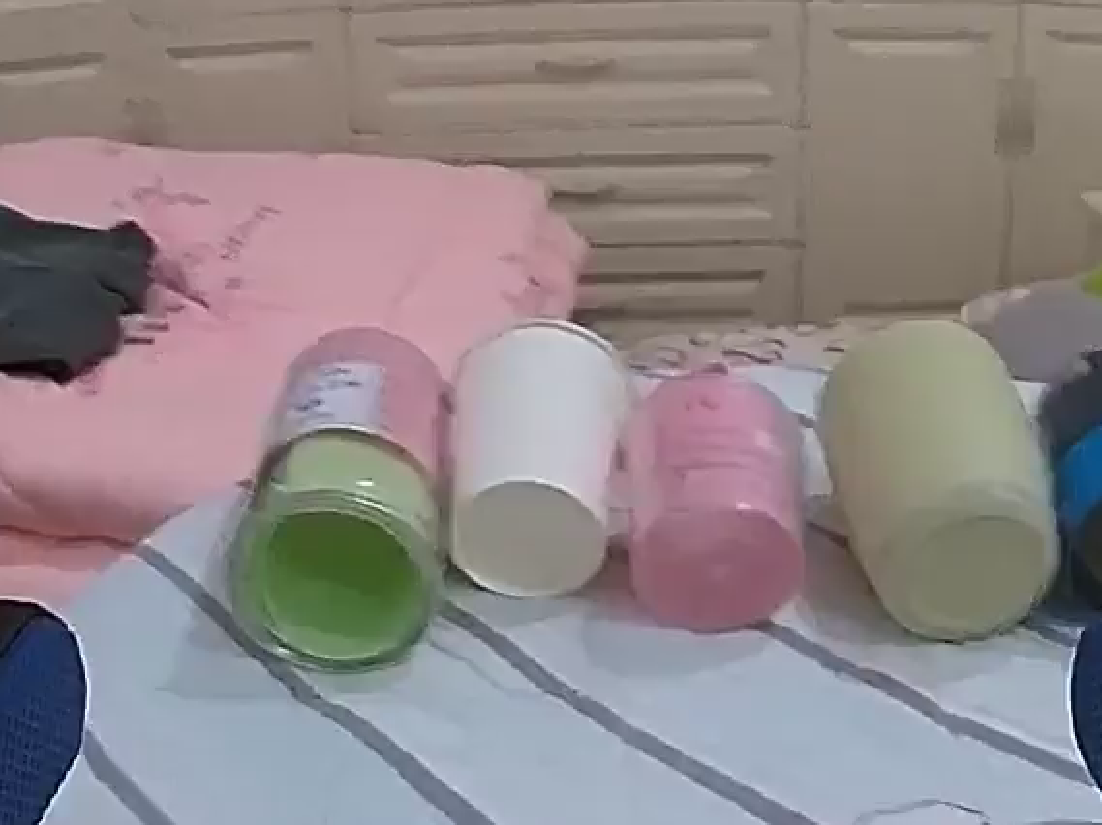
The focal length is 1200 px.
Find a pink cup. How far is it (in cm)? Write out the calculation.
Position in the image: (709, 436)
Opposite edges: (712, 370), (718, 630)
Size in pixels = √((718 - 712)² + (630 - 370)²) = 260 px
Actual size ≈ 8.8 cm
Distance from the camera = focal length · actual size / size in pixels = 1200 · 8.8 / 260 = 40.6 cm
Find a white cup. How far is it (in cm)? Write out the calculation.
Position in the image: (525, 444)
Opposite edges: (452, 447), (611, 469)
Size in pixels = √((611 - 452)² + (469 - 447)²) = 161 px
Actual size ≈ 5.4 cm
Distance from the camera = focal length · actual size / size in pixels = 1200 · 5.4 / 161 = 40.2 cm
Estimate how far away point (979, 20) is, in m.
2.010
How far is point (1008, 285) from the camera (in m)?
2.152
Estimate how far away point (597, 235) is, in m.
2.136
